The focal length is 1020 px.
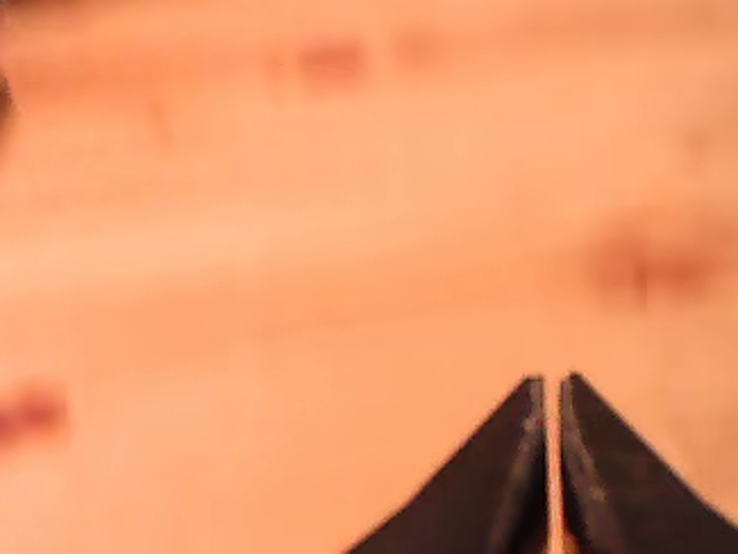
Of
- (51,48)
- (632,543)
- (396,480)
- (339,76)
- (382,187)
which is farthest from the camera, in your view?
(51,48)

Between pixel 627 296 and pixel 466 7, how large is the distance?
219mm

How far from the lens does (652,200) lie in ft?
1.342

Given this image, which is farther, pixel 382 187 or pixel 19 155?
pixel 19 155

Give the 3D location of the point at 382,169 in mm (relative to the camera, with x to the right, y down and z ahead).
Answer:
(6, -46, 437)

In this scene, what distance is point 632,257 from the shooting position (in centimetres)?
38.7

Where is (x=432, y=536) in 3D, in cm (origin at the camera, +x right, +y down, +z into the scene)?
(0.6, 2.2, 9.0)

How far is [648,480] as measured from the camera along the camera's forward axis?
9.7 cm

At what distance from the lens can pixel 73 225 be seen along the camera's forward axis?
42.4cm

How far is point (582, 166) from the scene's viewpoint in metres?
0.428

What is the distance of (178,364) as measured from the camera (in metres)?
0.369

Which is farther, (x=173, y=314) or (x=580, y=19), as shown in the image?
(x=580, y=19)

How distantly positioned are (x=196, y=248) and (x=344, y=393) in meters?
0.095

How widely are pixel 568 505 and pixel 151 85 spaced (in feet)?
1.382

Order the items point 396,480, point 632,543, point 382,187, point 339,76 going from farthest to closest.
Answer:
point 339,76
point 382,187
point 396,480
point 632,543

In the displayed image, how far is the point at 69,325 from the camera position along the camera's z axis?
0.386 m

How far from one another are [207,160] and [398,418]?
164 mm

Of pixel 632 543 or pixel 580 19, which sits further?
pixel 580 19

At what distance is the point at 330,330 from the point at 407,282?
1.38 inches

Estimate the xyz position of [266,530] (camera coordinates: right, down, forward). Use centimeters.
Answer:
(-2.9, 7.5, 32.1)

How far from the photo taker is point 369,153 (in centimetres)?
44.5

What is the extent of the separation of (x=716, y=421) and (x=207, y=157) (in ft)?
0.785

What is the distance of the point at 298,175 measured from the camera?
0.437m
